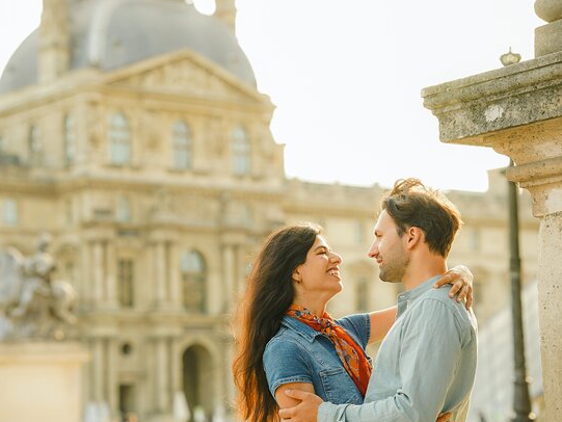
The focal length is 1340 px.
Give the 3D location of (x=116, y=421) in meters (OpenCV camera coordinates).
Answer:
(-7.31, 9.37, 59.41)

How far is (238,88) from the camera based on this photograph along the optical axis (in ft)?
222

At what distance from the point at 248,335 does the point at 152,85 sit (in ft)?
201

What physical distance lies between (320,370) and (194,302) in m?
60.9

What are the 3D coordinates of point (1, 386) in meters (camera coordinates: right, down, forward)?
(-5.82, 3.64, 27.74)

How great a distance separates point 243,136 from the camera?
68684mm

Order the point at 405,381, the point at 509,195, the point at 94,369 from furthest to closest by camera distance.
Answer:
1. the point at 94,369
2. the point at 509,195
3. the point at 405,381

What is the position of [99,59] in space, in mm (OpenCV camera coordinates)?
(-8775, -7296, 64469)

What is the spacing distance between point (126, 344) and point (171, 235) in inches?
221

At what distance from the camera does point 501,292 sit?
262 feet

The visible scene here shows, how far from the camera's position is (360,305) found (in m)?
74.6

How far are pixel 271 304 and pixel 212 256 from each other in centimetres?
6112

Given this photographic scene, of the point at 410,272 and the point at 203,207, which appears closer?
the point at 410,272

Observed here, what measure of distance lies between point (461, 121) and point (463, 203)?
76.2 metres

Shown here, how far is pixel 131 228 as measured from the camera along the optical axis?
63.0m

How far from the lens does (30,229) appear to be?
63289 millimetres

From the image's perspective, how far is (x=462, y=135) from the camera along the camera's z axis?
396 cm

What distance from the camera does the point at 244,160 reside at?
68.4 meters

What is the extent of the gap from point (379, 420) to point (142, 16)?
66.2 metres

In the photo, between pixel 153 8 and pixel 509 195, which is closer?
pixel 509 195

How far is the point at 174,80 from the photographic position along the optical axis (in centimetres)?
6552

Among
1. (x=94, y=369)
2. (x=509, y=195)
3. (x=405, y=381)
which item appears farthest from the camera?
(x=94, y=369)

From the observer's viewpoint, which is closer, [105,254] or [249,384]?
[249,384]
